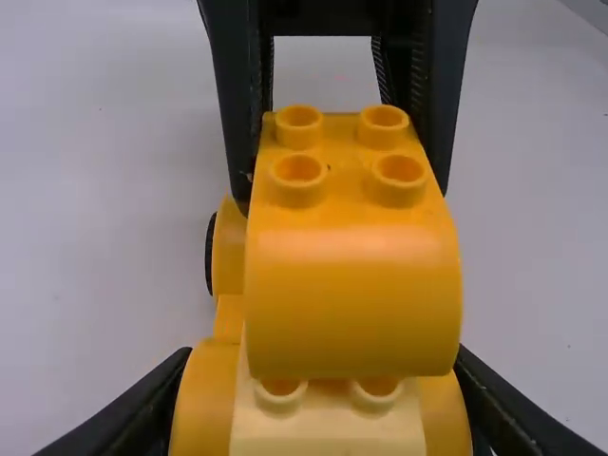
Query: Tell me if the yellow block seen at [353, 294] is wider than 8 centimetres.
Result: nope
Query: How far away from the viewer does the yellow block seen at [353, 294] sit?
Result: 5.5 centimetres
